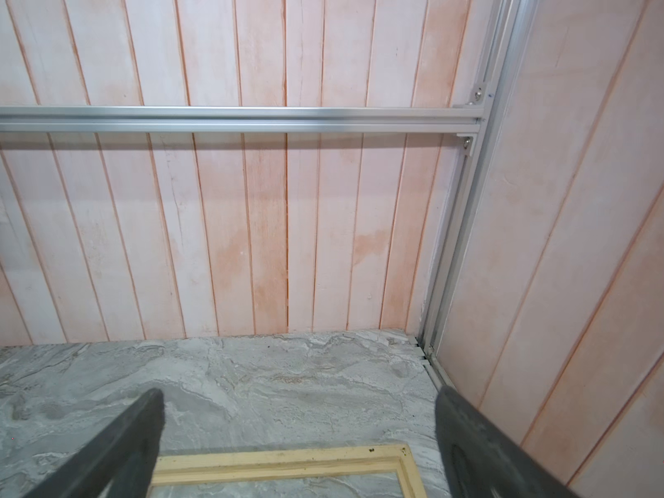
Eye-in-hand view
<question>camera to point <175, 177> distance pls
Answer in a sentence.</question>
<answer>In camera coordinates, point <175, 177> has a depth of 41.0 cm.</answer>
<question>Depth reading at point <261, 67>? Answer in a sentence.</question>
<answer>From the lens, point <261, 67> is about 37.2 cm away.</answer>
<question>Checking: how far is point <34, 453> from my camera right now? Answer in a sentence.</question>
<answer>The depth of point <34, 453> is 31.7 cm.</answer>
<question>Is point <76, 24> nearer to the point the photo was taken from than point <79, 158>? Yes or no?</question>
<answer>Yes.</answer>
<question>Roughly how far is point <261, 67> from point <502, 114> in the actual scene? Answer in a sentence.</question>
<answer>The real-world distance between point <261, 67> and point <502, 114> is approximately 33.8 cm.</answer>
<question>Estimate the distance that separates point <34, 453> and point <76, 24>. Answer in a sentence.</question>
<answer>The direct distance between point <34, 453> and point <76, 24> works out to 52.7 cm.</answer>
<question>Camera distance of point <502, 114>? Answer in a sentence.</question>
<answer>Point <502, 114> appears at a camera distance of 41.2 cm.</answer>
